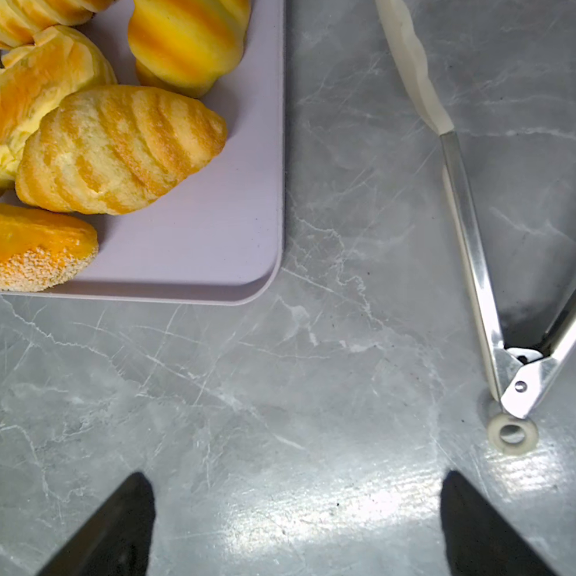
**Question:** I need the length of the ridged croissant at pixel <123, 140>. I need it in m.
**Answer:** 0.113

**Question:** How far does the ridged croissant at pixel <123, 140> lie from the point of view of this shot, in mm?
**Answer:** 215

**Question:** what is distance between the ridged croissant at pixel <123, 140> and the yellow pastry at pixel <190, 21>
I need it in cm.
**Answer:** 7.1

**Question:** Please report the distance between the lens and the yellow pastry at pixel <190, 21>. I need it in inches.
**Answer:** 8.4

